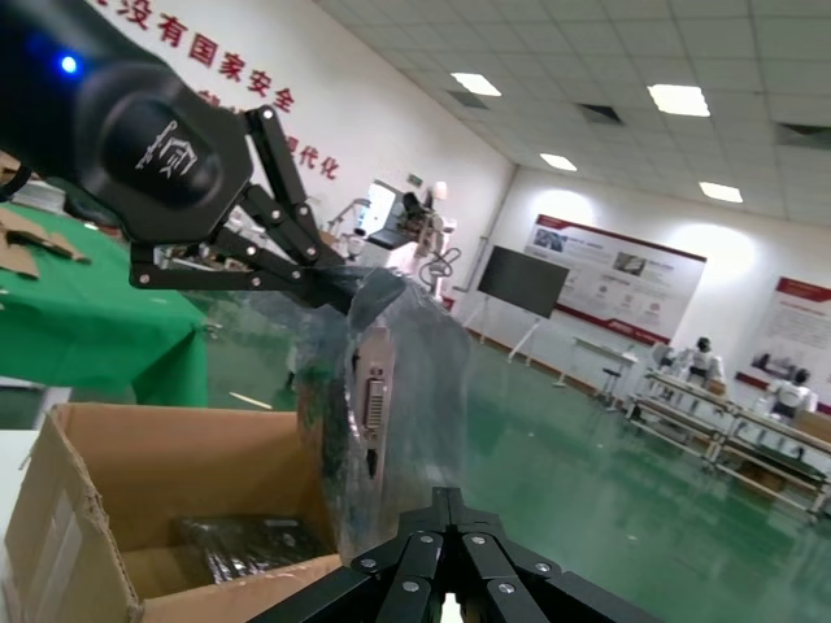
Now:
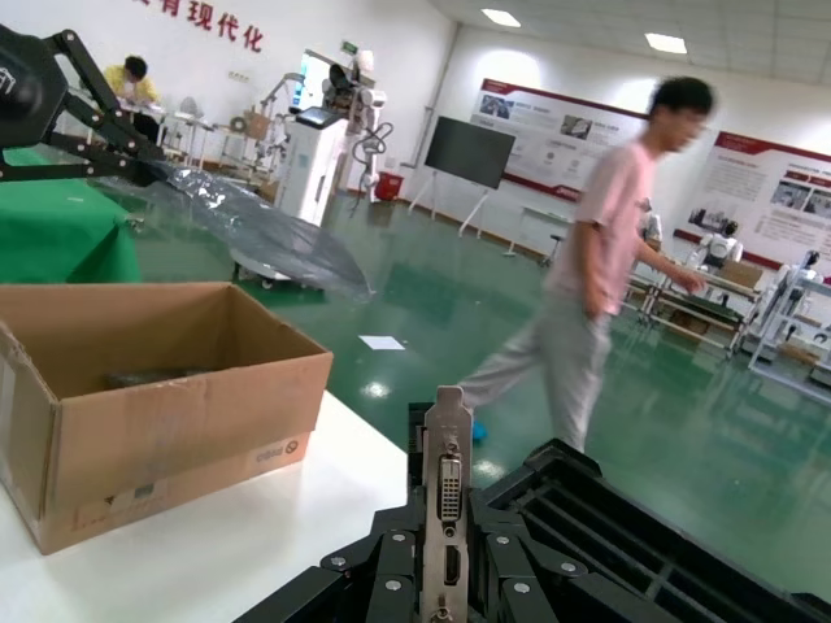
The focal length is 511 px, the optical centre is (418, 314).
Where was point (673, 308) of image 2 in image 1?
[741, 458]
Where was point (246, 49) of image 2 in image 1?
[321, 176]
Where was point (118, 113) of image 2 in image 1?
[303, 211]
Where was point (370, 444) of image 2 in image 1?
out of view
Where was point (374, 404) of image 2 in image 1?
hidden
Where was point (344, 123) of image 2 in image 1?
[414, 246]
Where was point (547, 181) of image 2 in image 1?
[599, 313]
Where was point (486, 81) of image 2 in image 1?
[541, 216]
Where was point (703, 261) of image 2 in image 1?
[772, 409]
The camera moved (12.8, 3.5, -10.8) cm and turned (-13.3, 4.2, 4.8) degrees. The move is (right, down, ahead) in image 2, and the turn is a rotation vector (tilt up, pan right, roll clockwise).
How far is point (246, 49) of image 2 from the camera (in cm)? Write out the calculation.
In image 1: (321, 176)
Lens distortion: small
With the camera's turn undone = (321, 176) rotated by (13.3, -4.2, -4.8) degrees = (252, 45)
Disparity in x = 252 - 246 = 6 px, too small to triangulate
Depth by eye ≈ 626.1 cm
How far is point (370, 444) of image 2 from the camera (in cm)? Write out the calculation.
In image 1: out of view, so can't triangulate
Depth by eye ≈ 78.8 cm
